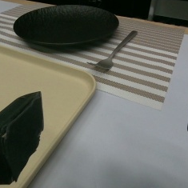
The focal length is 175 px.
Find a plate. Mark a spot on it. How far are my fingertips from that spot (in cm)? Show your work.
Where the fingertips would meet: at (111, 101), depth ≈ 11.2 cm
Plate: at (65, 22), depth ≈ 38.1 cm
Ahead = object depth - fingertip depth = 38.1 - 11.2 = 26.9 cm
Right of the fingertips ≈ -8.1 cm
Down from the fingertips ≈ -15.8 cm
Straight-line distance = sqrt(ahead^2 + right^2 + down^2) = sqrt(26.9^2 + (-8.1)^2 + (-15.8)^2) = 32.2 cm
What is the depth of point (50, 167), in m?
0.154
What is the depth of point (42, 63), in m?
0.261
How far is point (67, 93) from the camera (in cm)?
22.3
